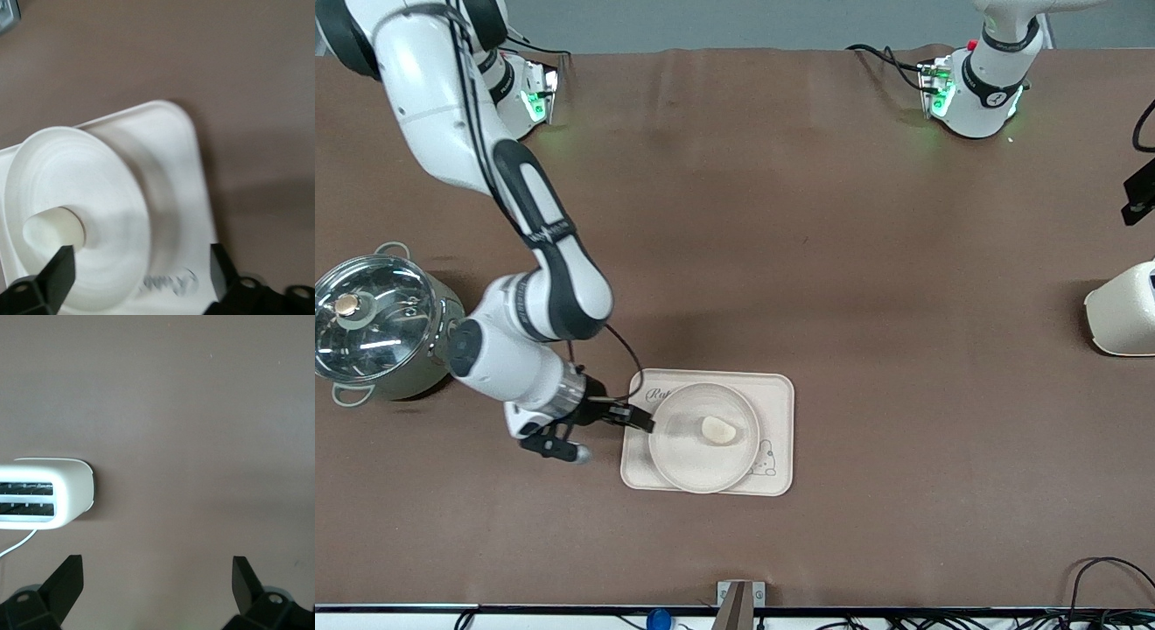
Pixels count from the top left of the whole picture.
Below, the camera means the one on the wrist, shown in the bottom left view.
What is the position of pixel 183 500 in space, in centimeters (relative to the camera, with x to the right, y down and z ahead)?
(6.8, 7.1, 64.6)

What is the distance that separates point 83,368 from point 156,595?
0.609 meters

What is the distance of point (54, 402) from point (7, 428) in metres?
0.140

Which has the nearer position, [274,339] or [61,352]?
[274,339]

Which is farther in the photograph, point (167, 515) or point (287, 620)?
point (167, 515)

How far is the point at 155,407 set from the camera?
0.626 meters

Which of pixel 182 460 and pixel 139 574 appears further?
pixel 139 574

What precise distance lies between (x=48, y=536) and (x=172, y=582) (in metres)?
0.351

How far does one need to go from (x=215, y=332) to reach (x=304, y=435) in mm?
330

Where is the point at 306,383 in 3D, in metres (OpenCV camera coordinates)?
(0.362, -0.216, 0.592)

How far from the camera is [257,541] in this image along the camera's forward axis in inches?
25.36

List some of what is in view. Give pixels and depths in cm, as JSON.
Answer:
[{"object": "cream toaster", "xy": [27, 492], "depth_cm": 53.0}]

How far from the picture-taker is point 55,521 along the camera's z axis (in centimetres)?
51.4

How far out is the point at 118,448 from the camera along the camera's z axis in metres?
0.644

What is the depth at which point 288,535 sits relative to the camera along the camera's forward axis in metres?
0.636

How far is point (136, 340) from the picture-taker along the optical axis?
24.06 inches

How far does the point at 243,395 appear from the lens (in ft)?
1.991

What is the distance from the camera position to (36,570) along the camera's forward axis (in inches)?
27.46
